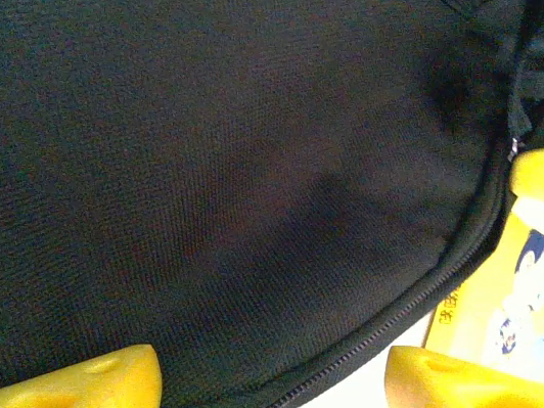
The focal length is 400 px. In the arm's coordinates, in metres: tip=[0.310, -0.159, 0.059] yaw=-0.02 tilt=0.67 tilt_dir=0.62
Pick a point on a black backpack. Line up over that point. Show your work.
Black backpack: pixel (191, 177)
Where the gripper would land: (228, 334)
Error right in the image ≈ -0.005 m
Error up in the image ≈ 0.044 m
Image right, in the arm's axes = (cos(yaw), sin(yaw)) = (cos(-0.02), sin(-0.02)) = (1.000, -0.020)
Image up, in the arm's axes = (-sin(yaw), cos(yaw)) = (0.020, 1.000)
Move = error right × image right + error up × image up = -0.005 × (1.000, -0.020) + 0.044 × (0.020, 1.000) = (-0.004, 0.044) m
New position = tip + move = (0.310, -0.159) + (-0.004, 0.044) = (0.306, -0.115) m
Distance to move = √((-0.004)² + 0.044²) = 0.044 m
Already lined up (within 0.02 m)? 0.044 ≥ 0.02, so no
